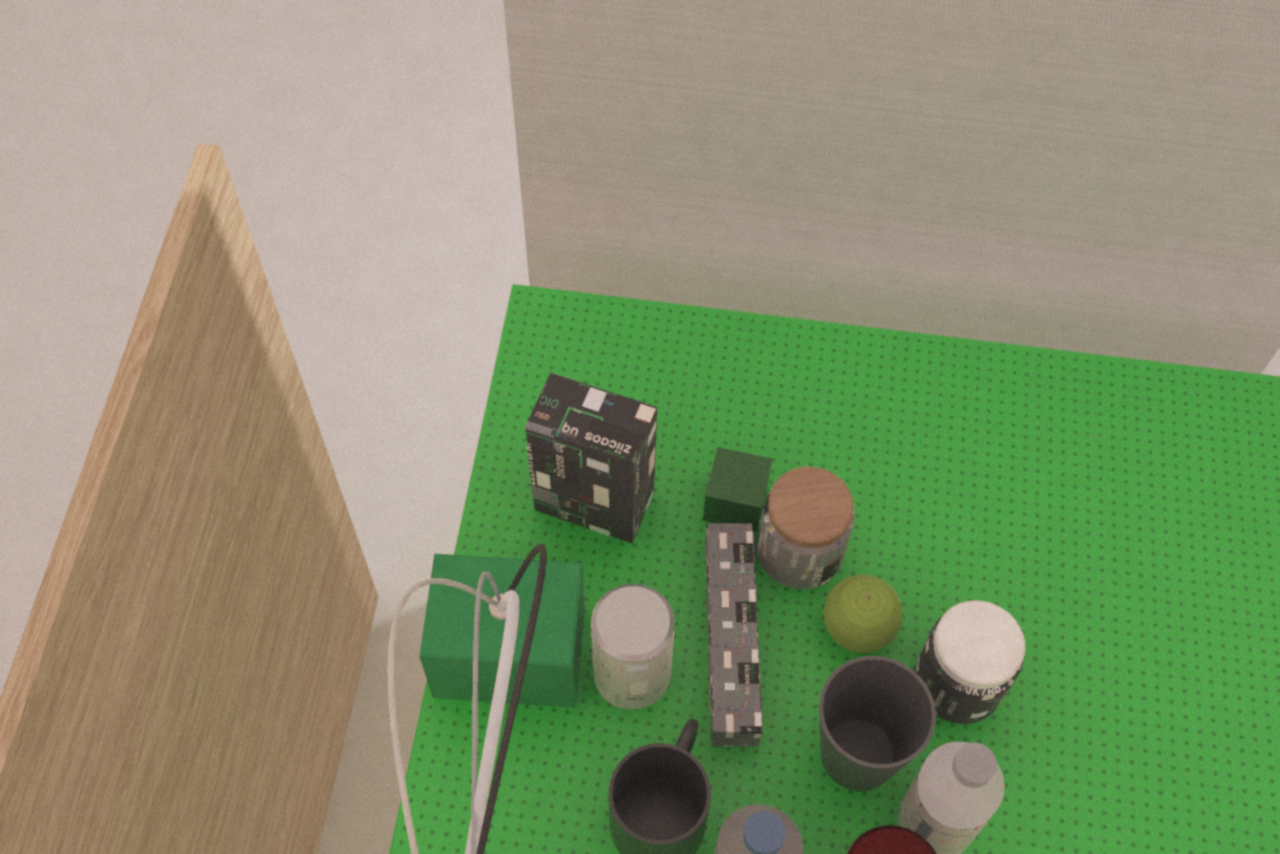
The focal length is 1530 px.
Could you estimate how far the box at 732,636 is from the camera? Answer in feet.
4.2 feet
What distance separates the jar at 971,661 from the camera? Answer in feet.
4.0 feet
Camera-to-mug at 660,798 range? Answer in feet.
4.1 feet
Does the spot at 728,819 appear deeper in the image than the spot at 410,701? Write 1 for yes and 0 for no.
0
Need depth of the can at 632,646 from the camera. Answer in feet.
3.9 feet
please estimate depth for the spot at 659,348
Answer in feet.
4.8 feet
Is distance camera to the spot at 771,549 smaller than 10 feet? Write 1 for yes and 0 for no.
1
